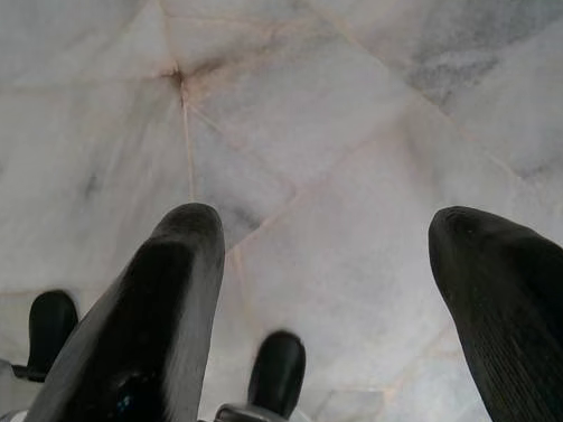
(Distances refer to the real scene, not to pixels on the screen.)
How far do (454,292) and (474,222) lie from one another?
0.014m

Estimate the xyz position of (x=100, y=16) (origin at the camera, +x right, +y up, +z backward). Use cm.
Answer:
(-29.8, 31.9, -71.3)

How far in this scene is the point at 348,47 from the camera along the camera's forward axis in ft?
2.265

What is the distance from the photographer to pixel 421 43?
68.7cm

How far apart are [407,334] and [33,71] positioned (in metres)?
0.715

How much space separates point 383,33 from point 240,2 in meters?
0.230

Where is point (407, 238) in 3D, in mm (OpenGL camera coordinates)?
(184, -41, -670)

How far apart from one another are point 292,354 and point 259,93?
1.278 ft

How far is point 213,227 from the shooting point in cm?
9.5

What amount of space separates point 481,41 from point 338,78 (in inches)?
8.73

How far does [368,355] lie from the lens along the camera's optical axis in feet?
2.164

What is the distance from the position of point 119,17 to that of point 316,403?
67.0cm

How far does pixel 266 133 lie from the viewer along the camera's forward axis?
687mm

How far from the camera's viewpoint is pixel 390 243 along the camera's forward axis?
670mm

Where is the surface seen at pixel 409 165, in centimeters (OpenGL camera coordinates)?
(18.8, 6.8, -67.6)

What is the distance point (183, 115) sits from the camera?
27.31 inches

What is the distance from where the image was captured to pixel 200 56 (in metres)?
0.699

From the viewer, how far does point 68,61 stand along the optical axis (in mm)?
709
